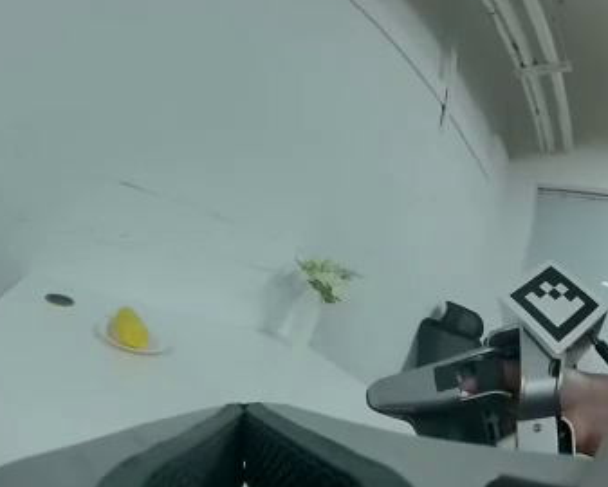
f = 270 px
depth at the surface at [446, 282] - 73 inches
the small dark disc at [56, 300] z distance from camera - 17 inches
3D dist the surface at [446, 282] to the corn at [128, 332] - 76 inches
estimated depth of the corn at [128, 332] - 17 inches
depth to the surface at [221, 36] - 30 inches
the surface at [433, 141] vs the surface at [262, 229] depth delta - 25 inches
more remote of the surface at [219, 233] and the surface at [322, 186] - the surface at [322, 186]
